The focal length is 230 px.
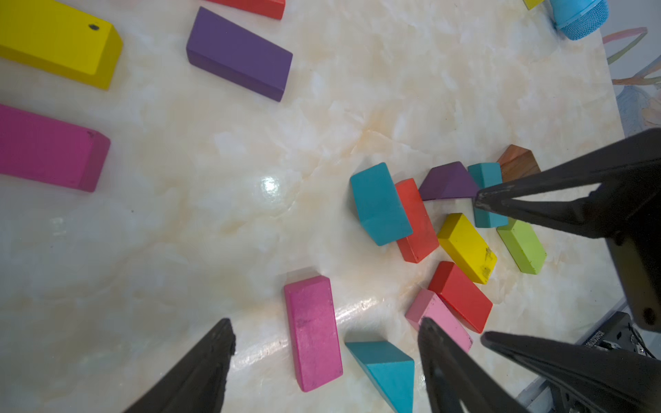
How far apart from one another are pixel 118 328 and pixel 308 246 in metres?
0.112

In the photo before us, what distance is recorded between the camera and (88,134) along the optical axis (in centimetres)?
11.4

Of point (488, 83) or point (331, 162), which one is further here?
point (488, 83)

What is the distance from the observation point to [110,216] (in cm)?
12.6

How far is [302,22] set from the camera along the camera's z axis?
0.593ft

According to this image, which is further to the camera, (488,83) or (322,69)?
(488,83)

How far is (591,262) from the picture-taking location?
0.322 metres

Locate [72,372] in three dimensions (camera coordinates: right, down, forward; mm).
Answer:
(-126, 80, 115)

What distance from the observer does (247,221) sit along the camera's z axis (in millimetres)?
152

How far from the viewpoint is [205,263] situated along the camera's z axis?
5.55 inches

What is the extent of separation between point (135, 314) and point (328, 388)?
13.1 cm

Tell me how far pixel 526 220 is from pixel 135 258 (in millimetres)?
234

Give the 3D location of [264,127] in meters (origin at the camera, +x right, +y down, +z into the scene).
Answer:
(-0.044, -0.048, 0.162)

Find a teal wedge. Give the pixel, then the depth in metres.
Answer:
(386, 368), 0.148 metres

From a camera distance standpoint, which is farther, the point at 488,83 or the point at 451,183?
the point at 488,83

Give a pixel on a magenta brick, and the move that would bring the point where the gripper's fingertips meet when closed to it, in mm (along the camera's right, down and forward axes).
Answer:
(313, 332), offset (-9, 28, 52)

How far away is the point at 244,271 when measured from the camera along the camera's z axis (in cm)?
14.9

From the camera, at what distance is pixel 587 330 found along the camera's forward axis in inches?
11.91

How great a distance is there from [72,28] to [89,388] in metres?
0.169
